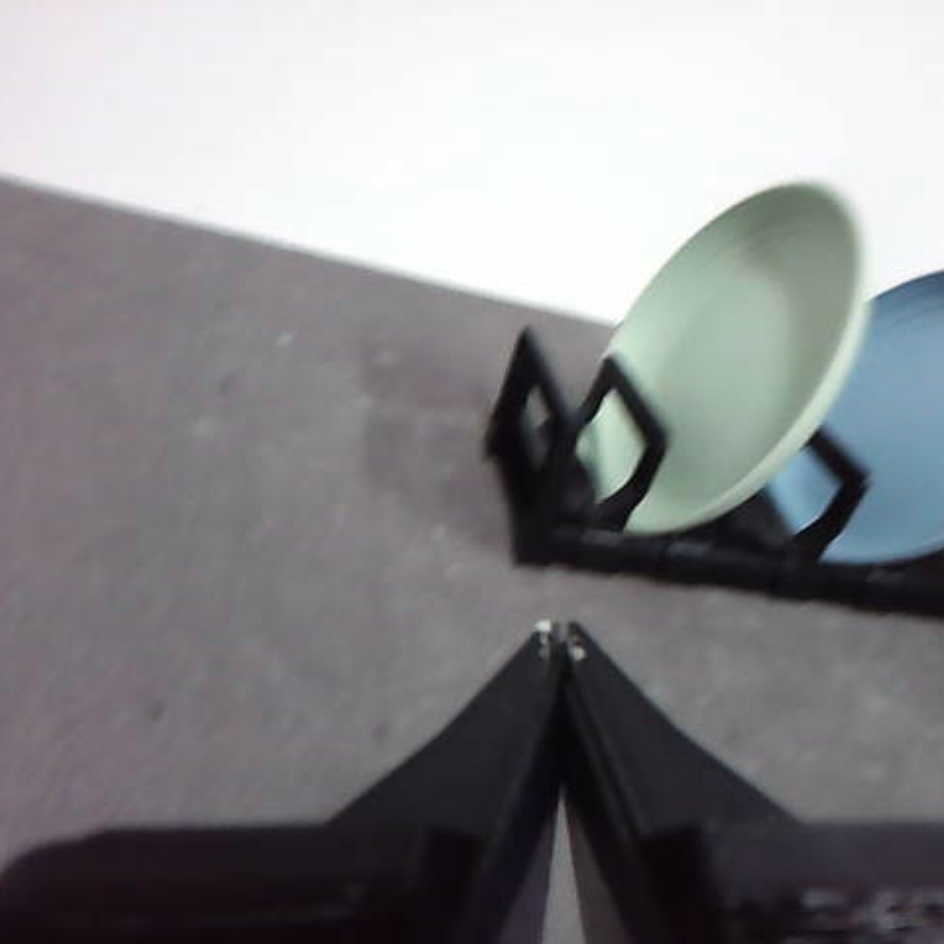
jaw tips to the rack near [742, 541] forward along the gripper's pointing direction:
329 mm
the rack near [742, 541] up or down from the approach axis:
down
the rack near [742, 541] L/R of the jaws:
right
